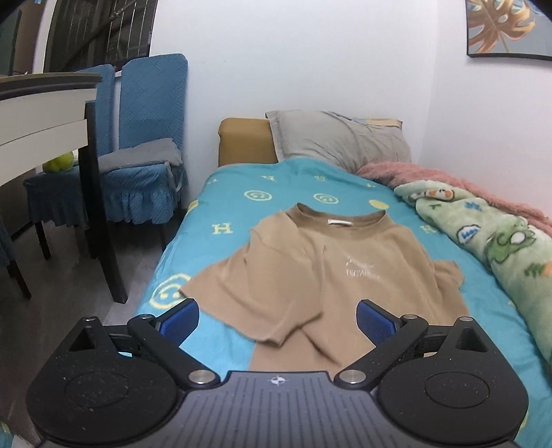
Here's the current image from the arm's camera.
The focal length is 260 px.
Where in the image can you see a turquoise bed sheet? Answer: 276,186
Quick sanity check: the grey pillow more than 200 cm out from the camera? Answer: no
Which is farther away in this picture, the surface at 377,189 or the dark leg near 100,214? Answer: surface at 377,189
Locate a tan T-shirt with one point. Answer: 320,272
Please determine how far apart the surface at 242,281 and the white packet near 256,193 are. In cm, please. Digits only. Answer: not found
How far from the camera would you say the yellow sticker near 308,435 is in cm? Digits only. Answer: no yellow sticker visible
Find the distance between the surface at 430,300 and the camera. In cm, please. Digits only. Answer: 34.8
